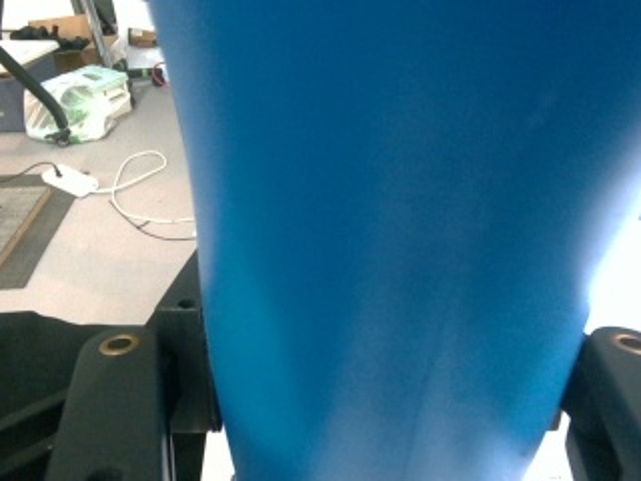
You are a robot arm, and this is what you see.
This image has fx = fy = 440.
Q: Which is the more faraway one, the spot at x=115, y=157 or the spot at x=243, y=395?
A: the spot at x=115, y=157
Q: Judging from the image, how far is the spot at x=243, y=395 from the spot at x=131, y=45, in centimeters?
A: 303.5 centimetres
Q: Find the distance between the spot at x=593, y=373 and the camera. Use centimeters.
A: 7.0 centimetres
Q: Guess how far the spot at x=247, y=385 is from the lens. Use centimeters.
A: 6.5 centimetres
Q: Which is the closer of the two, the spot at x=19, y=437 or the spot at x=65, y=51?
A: the spot at x=19, y=437
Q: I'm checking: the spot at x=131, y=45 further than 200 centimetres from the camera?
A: yep
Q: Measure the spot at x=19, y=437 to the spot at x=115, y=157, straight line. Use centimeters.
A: 203.5 centimetres
